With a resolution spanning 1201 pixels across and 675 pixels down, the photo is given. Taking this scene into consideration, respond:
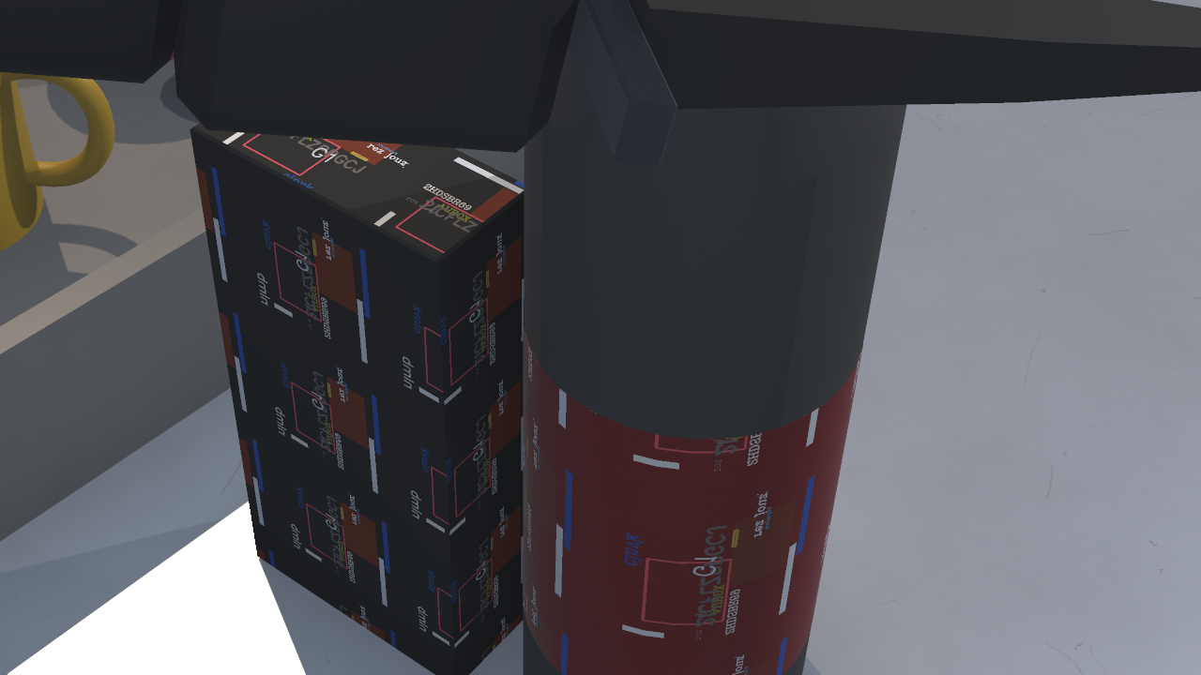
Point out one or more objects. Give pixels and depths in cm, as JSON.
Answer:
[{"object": "mug", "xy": [37, 174], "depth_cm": 69.9}]

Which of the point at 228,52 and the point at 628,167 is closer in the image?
the point at 228,52

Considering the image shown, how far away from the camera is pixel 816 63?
0.755ft

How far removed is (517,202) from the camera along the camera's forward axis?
45.9cm

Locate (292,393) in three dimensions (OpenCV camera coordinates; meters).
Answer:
(-0.090, 0.016, 0.521)

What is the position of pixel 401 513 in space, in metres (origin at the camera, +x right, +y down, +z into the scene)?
(-0.058, 0.051, 0.521)

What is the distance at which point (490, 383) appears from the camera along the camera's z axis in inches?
19.31

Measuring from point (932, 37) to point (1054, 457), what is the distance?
43.4cm

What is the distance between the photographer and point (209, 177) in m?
0.483

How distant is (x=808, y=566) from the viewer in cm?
49.2

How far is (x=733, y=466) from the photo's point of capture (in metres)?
0.439

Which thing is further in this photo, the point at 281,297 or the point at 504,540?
the point at 504,540

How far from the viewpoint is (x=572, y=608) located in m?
0.494

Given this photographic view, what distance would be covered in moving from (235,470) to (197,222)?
0.289 ft

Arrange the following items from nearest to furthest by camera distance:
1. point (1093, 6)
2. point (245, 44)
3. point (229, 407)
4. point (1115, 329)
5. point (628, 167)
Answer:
point (245, 44) → point (1093, 6) → point (628, 167) → point (229, 407) → point (1115, 329)

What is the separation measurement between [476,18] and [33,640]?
1.355 ft

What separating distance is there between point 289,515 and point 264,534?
0.079 ft

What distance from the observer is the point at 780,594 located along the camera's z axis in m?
0.487
